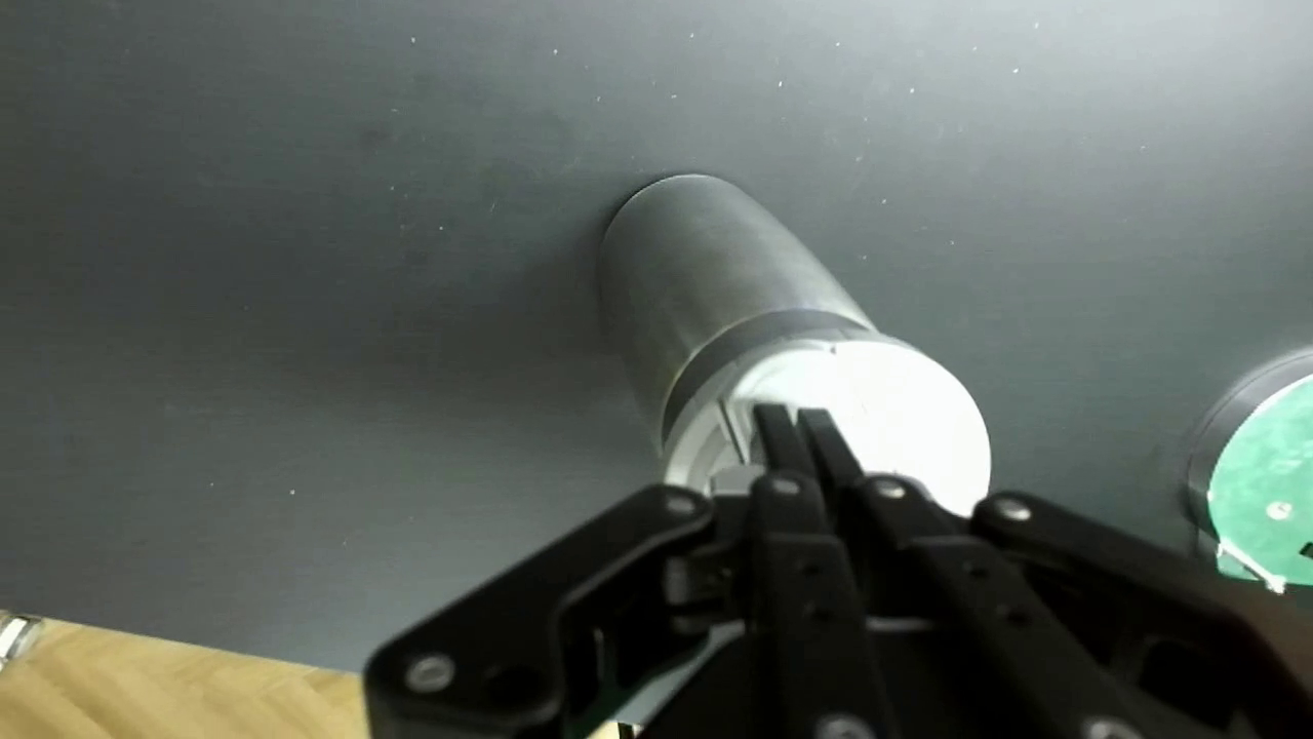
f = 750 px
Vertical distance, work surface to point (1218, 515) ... 21mm
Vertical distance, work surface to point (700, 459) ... 233mm
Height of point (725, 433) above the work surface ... 234mm
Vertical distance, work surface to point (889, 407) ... 237mm
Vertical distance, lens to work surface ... 393mm
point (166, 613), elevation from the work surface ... 0mm
